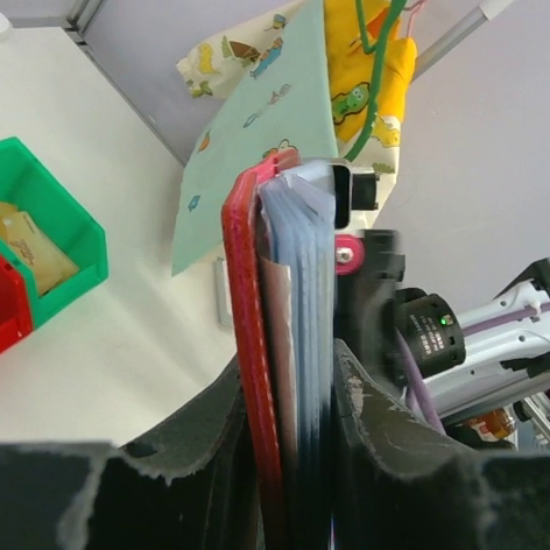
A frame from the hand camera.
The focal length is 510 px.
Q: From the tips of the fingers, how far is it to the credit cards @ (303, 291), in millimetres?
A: The gap from the gripper tips to the credit cards @ (303, 291) is around 68mm.
